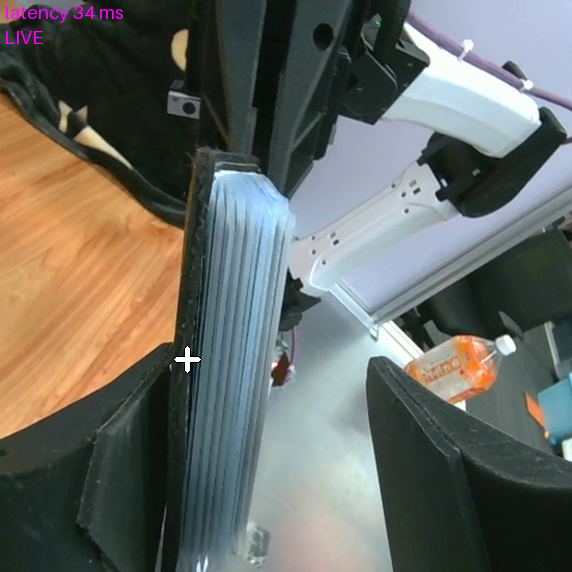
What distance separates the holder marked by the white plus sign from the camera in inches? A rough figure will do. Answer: around 4 inches
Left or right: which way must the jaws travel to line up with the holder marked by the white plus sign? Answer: left
